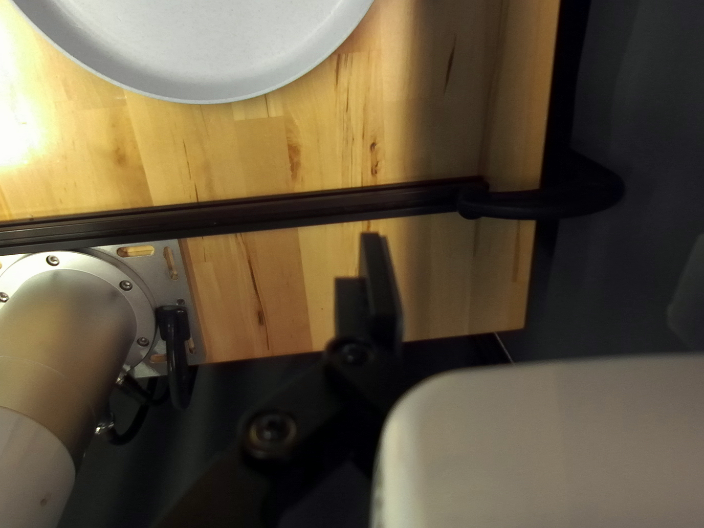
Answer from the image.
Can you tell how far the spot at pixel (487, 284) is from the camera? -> 45.1 cm.
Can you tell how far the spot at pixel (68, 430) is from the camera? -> 28.5 cm.
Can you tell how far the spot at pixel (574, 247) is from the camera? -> 50.1 cm.
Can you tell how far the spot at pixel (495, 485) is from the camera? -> 6.5 cm.
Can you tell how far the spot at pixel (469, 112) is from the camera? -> 37.6 cm.
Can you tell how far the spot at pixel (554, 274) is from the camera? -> 53.3 cm.
